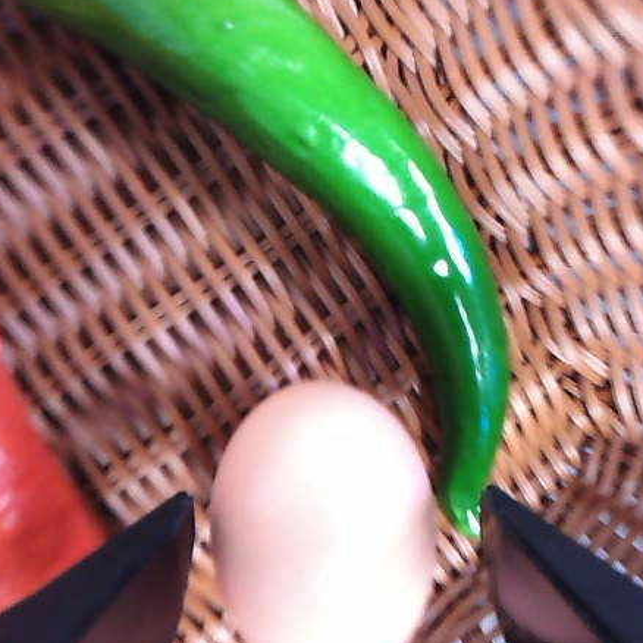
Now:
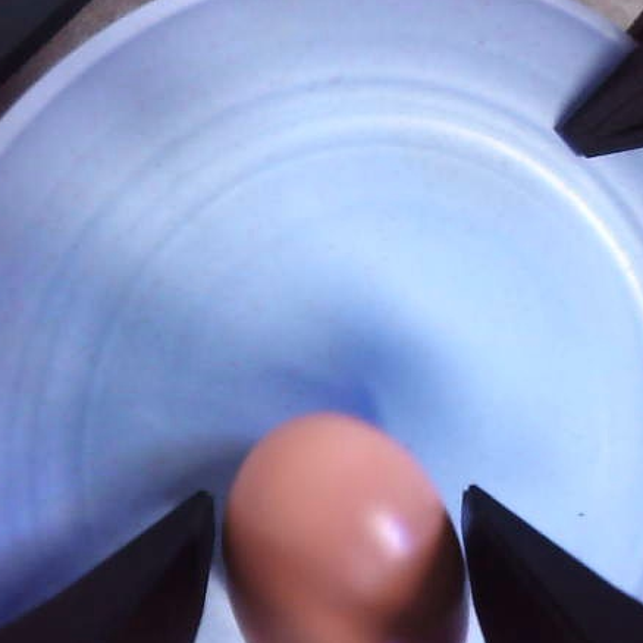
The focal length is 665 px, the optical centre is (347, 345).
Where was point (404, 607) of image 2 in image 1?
moved
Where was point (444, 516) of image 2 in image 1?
moved
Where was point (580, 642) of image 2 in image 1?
on the gripper
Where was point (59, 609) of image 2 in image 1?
on the gripper
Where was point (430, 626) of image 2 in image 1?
moved
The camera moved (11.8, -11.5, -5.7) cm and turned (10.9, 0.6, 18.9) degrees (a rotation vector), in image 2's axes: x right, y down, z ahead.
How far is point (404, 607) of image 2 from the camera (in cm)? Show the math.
In image 1: it moved, so can't triangulate
Depth ≈ 10.8 cm
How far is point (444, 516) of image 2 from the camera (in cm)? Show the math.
In image 1: it moved, so can't triangulate
Depth ≈ 12.2 cm
